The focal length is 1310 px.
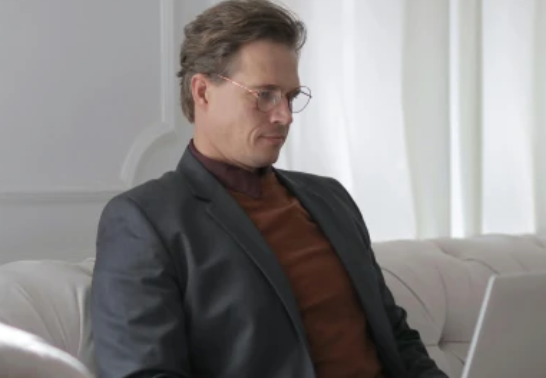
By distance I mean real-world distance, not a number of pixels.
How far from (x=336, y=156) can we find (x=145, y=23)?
590mm

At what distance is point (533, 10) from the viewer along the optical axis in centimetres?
329

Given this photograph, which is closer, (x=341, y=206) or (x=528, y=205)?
(x=341, y=206)

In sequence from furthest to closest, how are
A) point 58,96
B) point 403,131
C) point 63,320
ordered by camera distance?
1. point 403,131
2. point 58,96
3. point 63,320

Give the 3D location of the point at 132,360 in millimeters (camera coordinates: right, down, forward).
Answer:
(-192, 235, 1820)

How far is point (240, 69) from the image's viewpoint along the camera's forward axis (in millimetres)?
2089

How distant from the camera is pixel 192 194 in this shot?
2.02 m

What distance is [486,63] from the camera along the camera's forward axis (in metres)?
3.36

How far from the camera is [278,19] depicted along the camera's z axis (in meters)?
2.12

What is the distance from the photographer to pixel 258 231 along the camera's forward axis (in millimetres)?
2016

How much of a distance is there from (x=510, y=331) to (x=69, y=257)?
3.74 ft

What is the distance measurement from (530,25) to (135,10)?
44.7 inches

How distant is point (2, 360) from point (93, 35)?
162 centimetres

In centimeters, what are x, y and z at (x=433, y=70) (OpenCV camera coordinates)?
(37, -27, 301)

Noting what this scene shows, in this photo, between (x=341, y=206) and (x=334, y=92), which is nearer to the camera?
(x=341, y=206)

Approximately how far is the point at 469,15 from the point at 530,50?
244mm

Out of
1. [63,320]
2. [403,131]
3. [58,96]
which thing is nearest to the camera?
[63,320]

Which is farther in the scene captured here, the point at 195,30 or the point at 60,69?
the point at 60,69

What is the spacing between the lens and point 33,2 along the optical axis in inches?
98.0

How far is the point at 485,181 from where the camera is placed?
11.0 ft

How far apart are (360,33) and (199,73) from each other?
939 millimetres

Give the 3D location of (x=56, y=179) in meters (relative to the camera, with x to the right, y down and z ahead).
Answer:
(-0.41, -0.02, 2.54)

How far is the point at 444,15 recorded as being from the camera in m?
3.02
